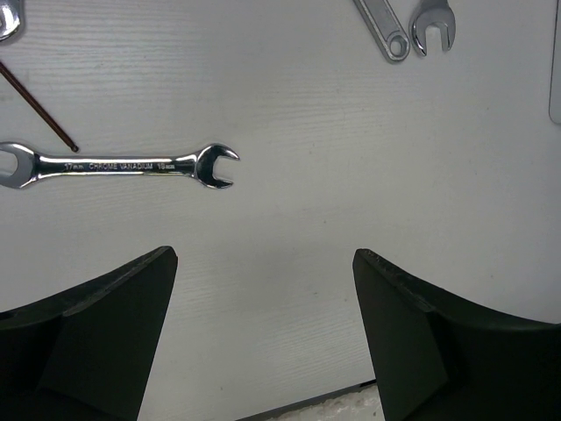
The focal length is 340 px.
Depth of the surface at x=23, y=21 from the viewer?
24cm.
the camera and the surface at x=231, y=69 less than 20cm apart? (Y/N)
N.
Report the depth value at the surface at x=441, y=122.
34cm.
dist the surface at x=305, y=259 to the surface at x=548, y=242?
32cm.
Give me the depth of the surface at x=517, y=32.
35cm.
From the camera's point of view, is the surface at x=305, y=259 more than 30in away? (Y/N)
N.
